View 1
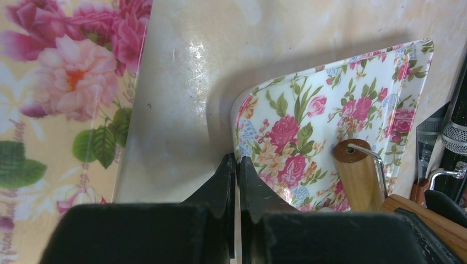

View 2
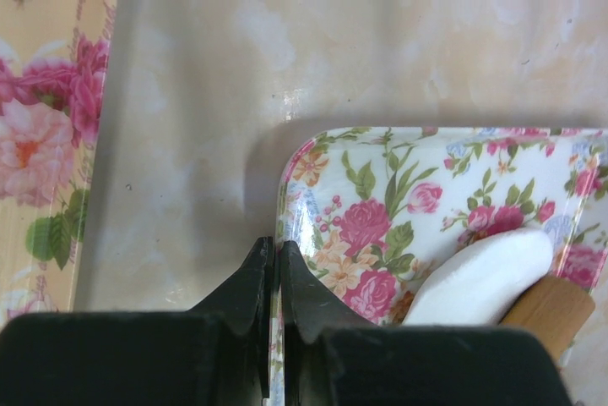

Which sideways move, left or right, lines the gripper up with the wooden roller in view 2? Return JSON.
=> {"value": "right"}
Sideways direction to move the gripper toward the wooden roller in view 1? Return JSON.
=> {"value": "right"}
